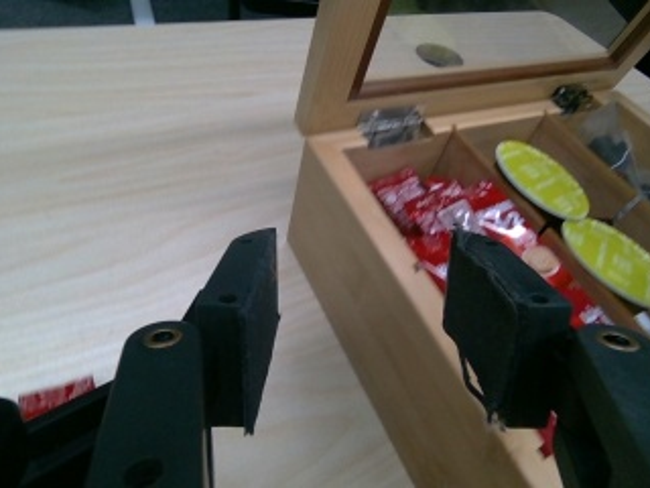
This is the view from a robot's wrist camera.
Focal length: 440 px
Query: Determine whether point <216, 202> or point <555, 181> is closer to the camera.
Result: point <555, 181>
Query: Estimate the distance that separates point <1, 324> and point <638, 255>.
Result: 288 millimetres
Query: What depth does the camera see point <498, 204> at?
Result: 197 millimetres
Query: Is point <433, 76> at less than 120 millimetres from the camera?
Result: no
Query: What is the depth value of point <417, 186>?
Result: 218 millimetres
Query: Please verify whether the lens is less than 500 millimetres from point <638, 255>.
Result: yes
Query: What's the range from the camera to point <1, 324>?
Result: 197 millimetres
